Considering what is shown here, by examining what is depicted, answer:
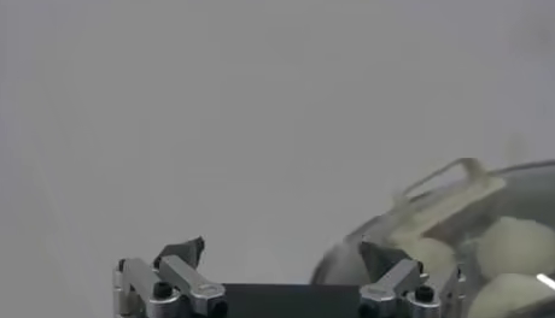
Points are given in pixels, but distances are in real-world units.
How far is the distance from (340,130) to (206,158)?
9.39 inches

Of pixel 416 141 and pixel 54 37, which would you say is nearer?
pixel 54 37

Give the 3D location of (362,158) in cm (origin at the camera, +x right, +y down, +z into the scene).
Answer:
(15.0, -0.1, 71.2)

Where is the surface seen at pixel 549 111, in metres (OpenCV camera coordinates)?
(0.509, -0.089, 0.754)

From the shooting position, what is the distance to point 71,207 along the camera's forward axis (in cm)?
65.0

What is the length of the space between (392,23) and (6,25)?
2.139 feet

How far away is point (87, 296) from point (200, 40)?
18.59 inches

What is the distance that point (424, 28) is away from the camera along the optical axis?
720mm

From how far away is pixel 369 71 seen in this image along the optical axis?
2.327 ft

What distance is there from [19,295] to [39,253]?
76 millimetres

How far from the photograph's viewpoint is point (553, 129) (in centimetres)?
75.6

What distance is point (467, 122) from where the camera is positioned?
2.410ft

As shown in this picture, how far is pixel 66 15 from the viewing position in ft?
2.093

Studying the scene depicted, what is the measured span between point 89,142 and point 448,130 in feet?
2.060

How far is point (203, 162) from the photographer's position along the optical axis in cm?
67.7

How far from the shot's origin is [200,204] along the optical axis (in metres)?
0.678

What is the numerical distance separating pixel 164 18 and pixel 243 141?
0.245 m

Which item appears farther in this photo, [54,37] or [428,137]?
[428,137]

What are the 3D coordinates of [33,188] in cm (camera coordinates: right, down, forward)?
(-40.3, 4.9, 64.1)

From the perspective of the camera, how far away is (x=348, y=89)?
2.314ft
